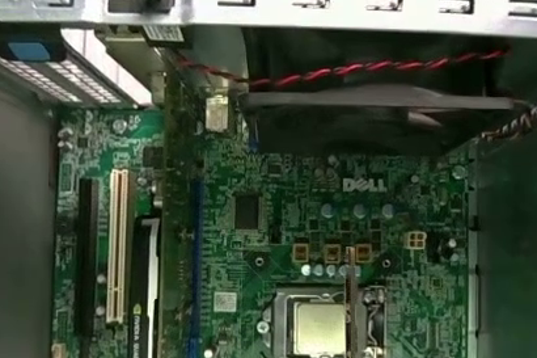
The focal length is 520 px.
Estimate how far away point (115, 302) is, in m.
0.286
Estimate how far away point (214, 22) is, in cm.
15.4
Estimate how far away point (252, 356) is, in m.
0.304
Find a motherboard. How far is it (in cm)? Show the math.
Location: (198, 327)
Edge pixels: (54, 299), (467, 303)
Size in the image = √((467 - 54)² + (303 - 299)²) = 413 px
True size ≈ 24.3 cm
Depth = focal length · true size / size in the image = 520 · 24.3 / 413 = 30.6 cm
